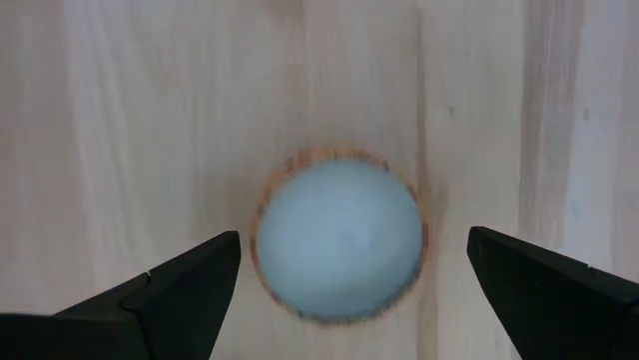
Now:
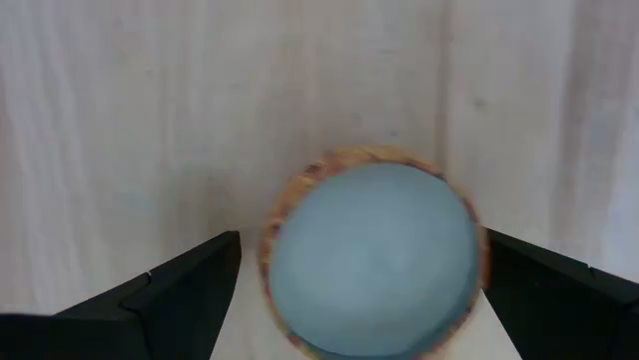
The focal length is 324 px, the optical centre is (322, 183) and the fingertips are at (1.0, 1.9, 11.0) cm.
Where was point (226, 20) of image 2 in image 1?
[244, 57]
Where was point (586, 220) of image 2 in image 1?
[547, 205]
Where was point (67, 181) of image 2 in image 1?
[118, 182]
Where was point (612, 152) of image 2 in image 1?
[565, 148]
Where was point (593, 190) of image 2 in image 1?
[551, 180]
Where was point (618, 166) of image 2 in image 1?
[571, 160]
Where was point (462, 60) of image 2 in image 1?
[436, 77]
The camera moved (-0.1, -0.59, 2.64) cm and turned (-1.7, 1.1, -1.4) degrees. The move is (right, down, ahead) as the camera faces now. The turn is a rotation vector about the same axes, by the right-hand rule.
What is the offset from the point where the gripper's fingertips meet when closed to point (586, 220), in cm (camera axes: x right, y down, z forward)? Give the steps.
Same point in image 1: (547, 205)
Lens distortion: small
Corrected for the turn = (547, 205) rotated by (1.7, -1.1, 1.4) degrees = (537, 200)
Shift in x = 537 − 586 = -49 px
Pixels from centre = 537 − 322 = 215 px
Depth = (focal length × move right − pixels from centre × move ahead) ÷ shift = (324 × (-0.1) − 215 × 2.64) ÷ (-49) = (-32.4 − 567.6) ÷ (-49) = -600 ÷ (-49) = 12.2 cm
Right of the camera ≈ 10.1 cm
Down from the camera ≈ 1.4 cm
Offset = (right, down, depth) − fingertips = (10.1, 1.4, 12.2) − (1.0, 1.9, 11.0) = (9.1, -0.5, 1.2) cm
If I closed now, would that point be between the fingertips? no
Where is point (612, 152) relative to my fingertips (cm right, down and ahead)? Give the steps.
Same point in image 1: (565, 148)
Lens distortion: small
Corrected for the turn = (565, 148) rotated by (1.7, -1.1, 1.4) degrees = (557, 145)
Shift in x = 557 − 612 = -55 px
Pixels from centre = 557 − 322 = 235 px
Depth = (focal length × move right − pixels from centre × move ahead) ÷ shift = (324 × (-0.1) − 235 × 2.64) ÷ (-55) = (-32.4 − 620.4) ÷ (-55) = -652.8 ÷ (-55) = 11.9 cm
Right of the camera ≈ 10.8 cm
Down from the camera ≈ -1.1 cm
Offset = (right, down, depth) − fingertips = (10.8, -1.1, 11.9) − (1.0, 1.9, 11.0) = (9.8, -3.0, 0.9) cm
If I closed now, would that point be between the fingertips? no
